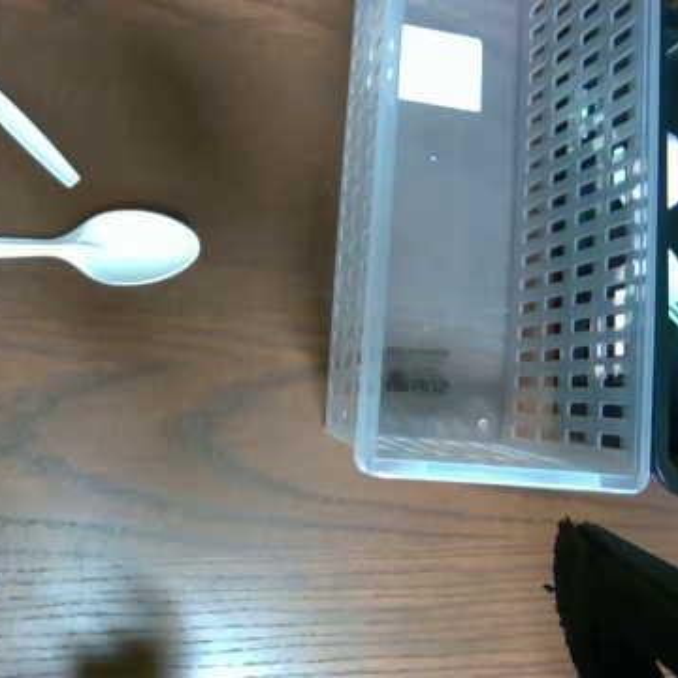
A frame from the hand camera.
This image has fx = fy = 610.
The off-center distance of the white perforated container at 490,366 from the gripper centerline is 0.127 meters to the right.
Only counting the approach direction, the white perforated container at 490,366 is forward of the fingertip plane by 0.229 meters.
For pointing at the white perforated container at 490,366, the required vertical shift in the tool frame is down.
